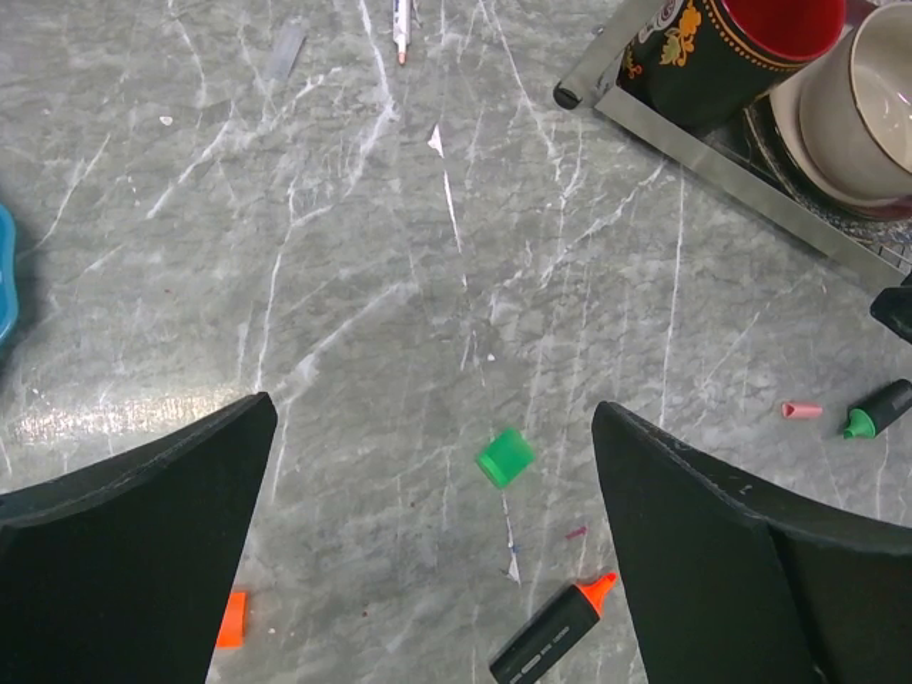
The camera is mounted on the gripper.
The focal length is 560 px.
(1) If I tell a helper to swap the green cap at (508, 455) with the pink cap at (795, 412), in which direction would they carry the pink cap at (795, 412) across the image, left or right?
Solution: left
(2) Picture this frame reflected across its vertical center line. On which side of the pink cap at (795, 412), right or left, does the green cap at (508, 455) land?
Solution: right
